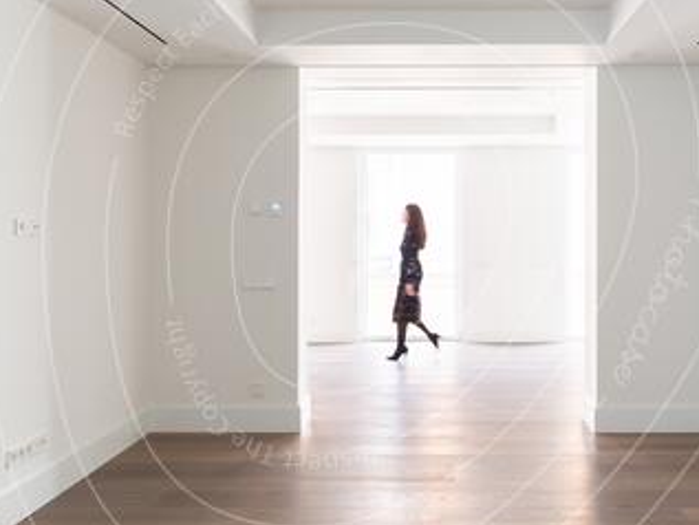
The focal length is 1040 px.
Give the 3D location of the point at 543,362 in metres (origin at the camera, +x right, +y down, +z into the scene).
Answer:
(2.05, 1.06, 10.96)

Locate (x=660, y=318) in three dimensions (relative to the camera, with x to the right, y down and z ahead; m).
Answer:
(2.04, 0.37, 6.79)

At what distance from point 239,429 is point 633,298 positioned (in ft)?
9.11

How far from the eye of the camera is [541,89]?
1164 centimetres

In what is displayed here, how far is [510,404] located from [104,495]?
12.5 feet

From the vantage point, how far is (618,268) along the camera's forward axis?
6.86 metres

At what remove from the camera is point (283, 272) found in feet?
23.4

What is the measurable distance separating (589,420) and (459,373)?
307 centimetres

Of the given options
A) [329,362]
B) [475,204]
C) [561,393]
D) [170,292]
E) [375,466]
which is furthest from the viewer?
[475,204]

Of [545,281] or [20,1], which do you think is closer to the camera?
[20,1]

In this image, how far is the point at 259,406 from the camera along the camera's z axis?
279 inches

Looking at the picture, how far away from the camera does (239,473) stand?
5.80m

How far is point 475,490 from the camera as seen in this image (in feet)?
17.4

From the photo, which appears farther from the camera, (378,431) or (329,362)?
(329,362)

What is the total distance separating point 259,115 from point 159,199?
88cm

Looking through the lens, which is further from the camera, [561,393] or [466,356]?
[466,356]

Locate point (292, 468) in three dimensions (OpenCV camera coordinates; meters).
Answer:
(-0.33, 1.18, 5.95)

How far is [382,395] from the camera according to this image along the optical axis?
878cm

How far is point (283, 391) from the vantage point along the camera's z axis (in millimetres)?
7130

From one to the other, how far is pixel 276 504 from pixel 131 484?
0.94 meters

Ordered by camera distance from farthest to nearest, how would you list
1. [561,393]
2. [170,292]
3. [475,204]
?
[475,204]
[561,393]
[170,292]

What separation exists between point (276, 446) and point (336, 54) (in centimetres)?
254

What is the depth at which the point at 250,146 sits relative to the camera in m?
7.08
